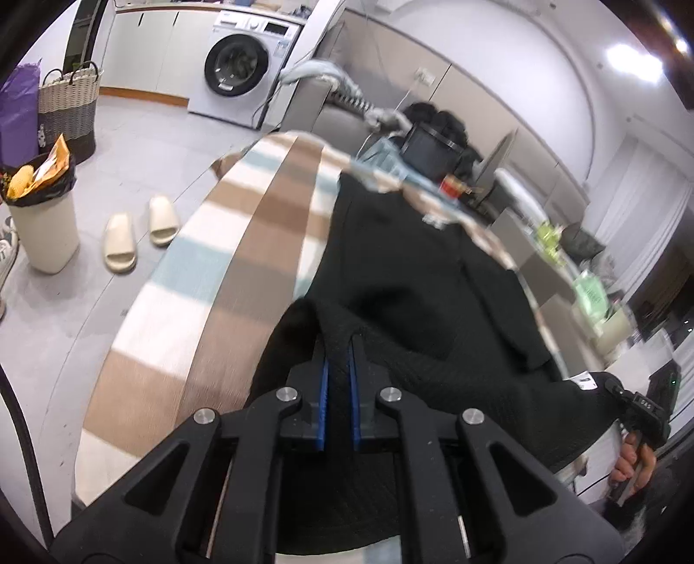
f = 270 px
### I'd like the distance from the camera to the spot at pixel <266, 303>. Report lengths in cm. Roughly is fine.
Depth: 22 cm.

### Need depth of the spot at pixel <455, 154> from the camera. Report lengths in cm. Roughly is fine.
Somewhere near 111 cm.

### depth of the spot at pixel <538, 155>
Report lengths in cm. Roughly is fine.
Roughly 229 cm from the viewpoint.

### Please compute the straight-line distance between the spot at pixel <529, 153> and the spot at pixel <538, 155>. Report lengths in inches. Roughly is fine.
Looks like 6 in.

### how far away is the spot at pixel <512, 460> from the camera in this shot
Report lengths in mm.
Somewhere near 44 mm.

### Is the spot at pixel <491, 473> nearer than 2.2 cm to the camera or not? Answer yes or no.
No

